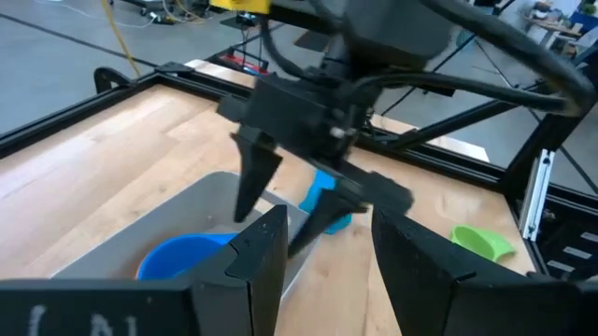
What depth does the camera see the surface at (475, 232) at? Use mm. Estimated at 408 mm.
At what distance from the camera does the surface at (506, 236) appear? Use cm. The camera is 46.2 cm from the surface at (506, 236).
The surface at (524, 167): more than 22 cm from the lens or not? yes
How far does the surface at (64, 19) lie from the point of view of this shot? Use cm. Roughly 322.1 cm from the viewpoint.
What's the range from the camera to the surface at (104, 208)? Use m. 0.357 m, roughly.
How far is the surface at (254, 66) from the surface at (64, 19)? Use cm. They're about 269.6 cm apart.
